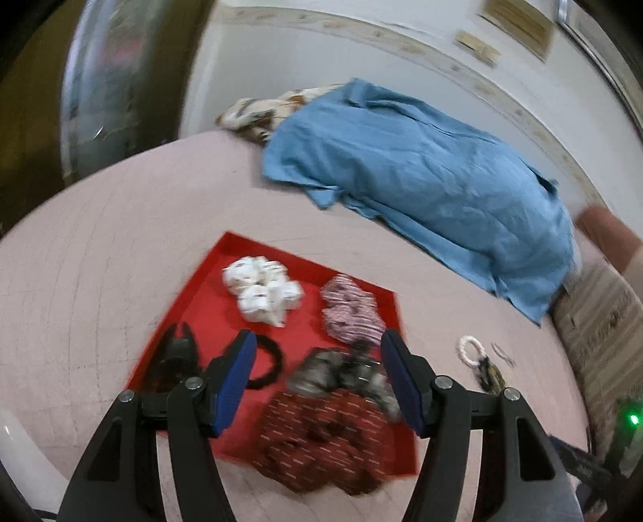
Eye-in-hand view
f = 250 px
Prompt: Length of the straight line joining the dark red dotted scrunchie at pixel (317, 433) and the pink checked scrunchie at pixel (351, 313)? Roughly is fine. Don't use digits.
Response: fifteen centimetres

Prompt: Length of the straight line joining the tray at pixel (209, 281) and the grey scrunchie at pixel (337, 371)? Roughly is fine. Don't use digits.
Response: seventeen centimetres

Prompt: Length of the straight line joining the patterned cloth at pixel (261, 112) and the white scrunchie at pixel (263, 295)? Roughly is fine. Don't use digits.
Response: sixty centimetres

